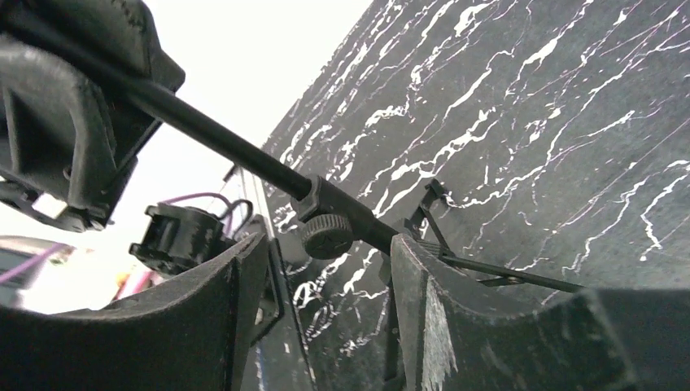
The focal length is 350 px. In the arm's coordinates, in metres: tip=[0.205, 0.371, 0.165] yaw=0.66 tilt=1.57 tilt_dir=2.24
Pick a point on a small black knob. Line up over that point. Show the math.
Small black knob: at (326, 231)
Spot straight below the gripper: (327, 240)
Gap right in the picture ≈ 0.007 m
Gap up in the picture ≈ -0.002 m
Picture right, in the arm's axes = (cos(yaw), sin(yaw)) = (cos(0.66), sin(0.66)) = (0.790, 0.613)
Picture up, in the arm's axes = (-sin(yaw), cos(yaw)) = (-0.613, 0.790)
Move = gap right · picture right + gap up · picture up = 0.007 · (0.790, 0.613) + (-0.002) · (-0.613, 0.790) = (0.007, 0.003) m
Target = tip + move = (0.205, 0.371) + (0.007, 0.003) = (0.212, 0.374) m
Length of the move = √(0.007² + 0.003²) = 0.008 m
Already lined up (within 0.02 m)? 0.008 < 0.02, so yes
